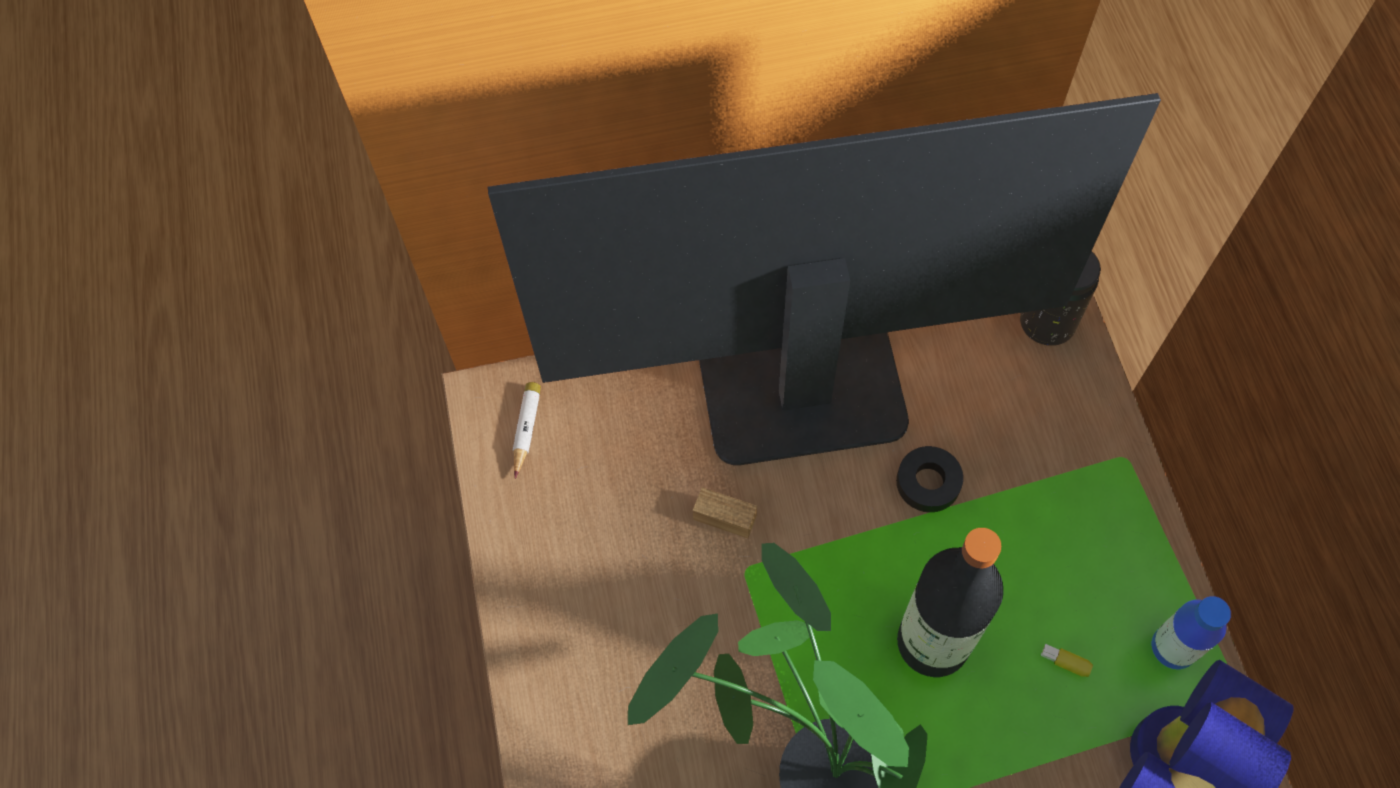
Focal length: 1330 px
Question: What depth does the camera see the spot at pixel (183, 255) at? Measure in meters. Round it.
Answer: 2.7m

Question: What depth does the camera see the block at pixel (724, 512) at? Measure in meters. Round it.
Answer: 1.4m

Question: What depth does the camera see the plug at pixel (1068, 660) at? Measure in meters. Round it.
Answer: 1.4m

